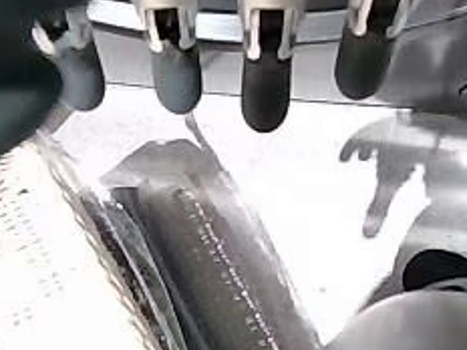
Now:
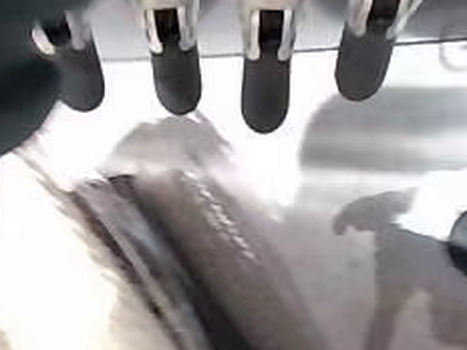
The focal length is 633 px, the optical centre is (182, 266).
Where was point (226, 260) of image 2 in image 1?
[211, 273]
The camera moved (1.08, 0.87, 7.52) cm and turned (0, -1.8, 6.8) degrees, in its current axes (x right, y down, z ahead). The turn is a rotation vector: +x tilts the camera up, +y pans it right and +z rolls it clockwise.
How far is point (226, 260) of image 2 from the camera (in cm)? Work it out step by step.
In image 1: (211, 273)
Lens distortion: small
Without the rotation = (211, 273) rotated by (0, 1.8, -6.8) degrees = (232, 268)
Parallax in y = 268 - 260 = 8 px, too small to triangulate
Depth by eye ≈ 64.2 cm
